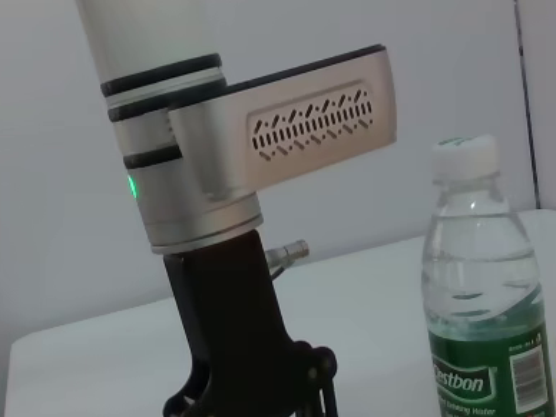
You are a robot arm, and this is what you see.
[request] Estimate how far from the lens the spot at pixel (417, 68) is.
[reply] Roughly 0.948 meters.
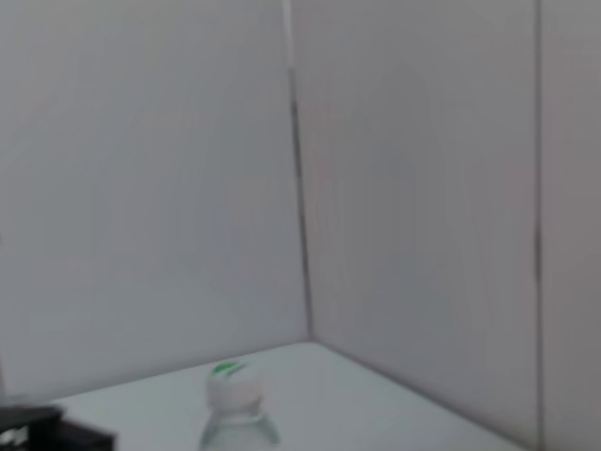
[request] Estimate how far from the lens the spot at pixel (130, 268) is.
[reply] Roughly 0.887 meters.
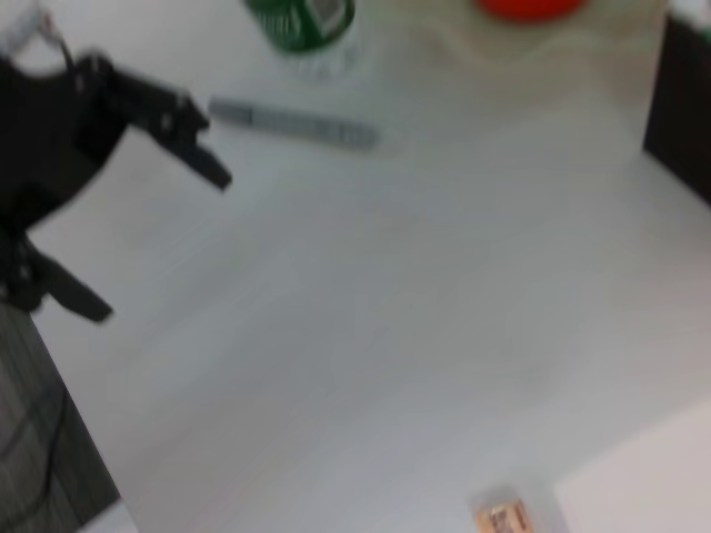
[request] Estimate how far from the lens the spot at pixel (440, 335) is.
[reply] Roughly 0.347 meters.
